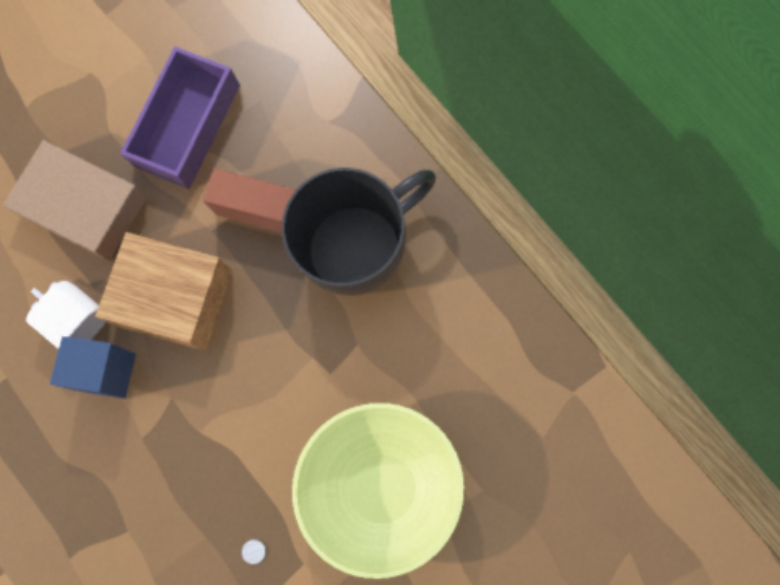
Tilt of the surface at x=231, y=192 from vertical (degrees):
90
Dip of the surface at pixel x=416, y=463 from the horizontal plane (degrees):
29
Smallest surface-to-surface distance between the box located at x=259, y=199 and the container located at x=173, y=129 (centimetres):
3
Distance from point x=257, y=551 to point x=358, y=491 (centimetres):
9
